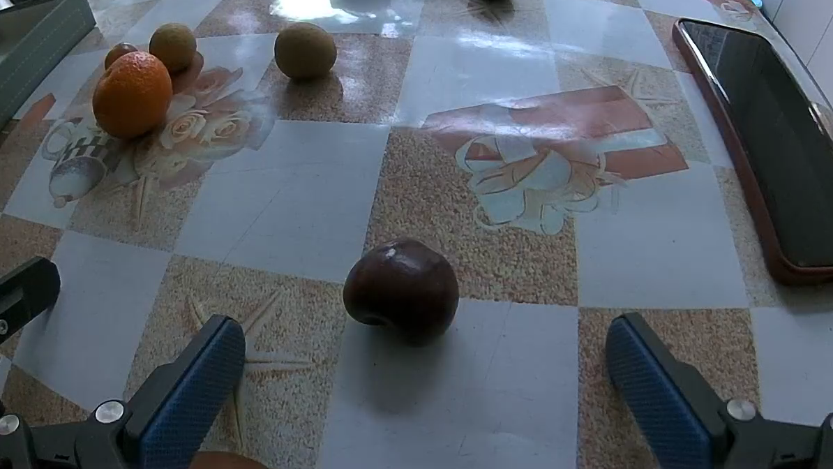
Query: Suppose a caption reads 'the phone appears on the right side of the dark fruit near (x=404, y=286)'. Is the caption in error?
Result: No
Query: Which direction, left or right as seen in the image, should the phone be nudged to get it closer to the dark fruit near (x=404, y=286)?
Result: Left
